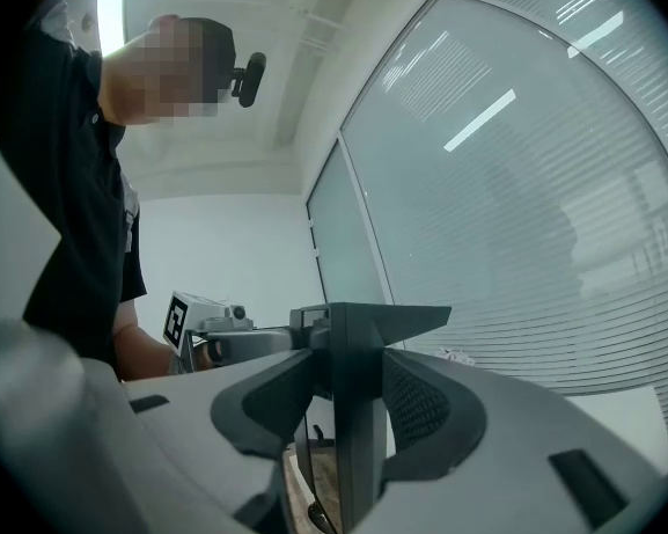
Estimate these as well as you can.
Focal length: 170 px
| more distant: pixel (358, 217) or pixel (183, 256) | pixel (183, 256) |
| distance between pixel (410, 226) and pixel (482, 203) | 0.30m |
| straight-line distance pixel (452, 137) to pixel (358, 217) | 0.65m |
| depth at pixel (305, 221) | 1.82m |
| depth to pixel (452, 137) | 0.44m |
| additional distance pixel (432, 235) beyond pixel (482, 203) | 0.19m |
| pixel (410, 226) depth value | 0.68m |
